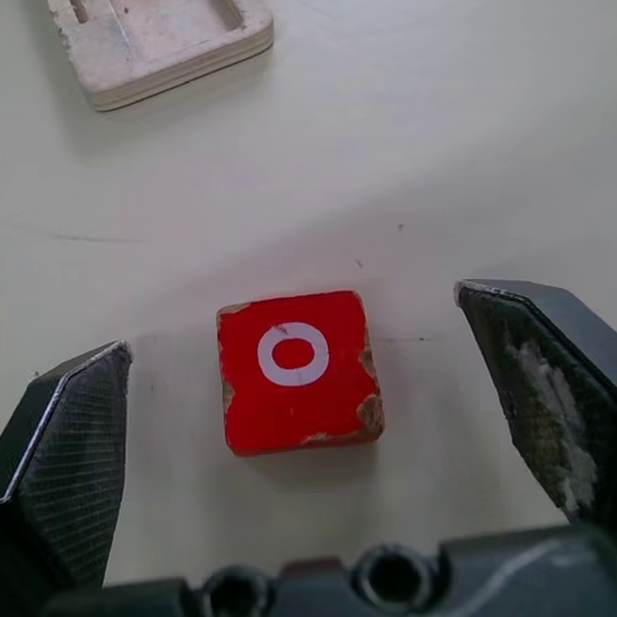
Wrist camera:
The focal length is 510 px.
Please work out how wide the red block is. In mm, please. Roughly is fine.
30 millimeters, roughly.

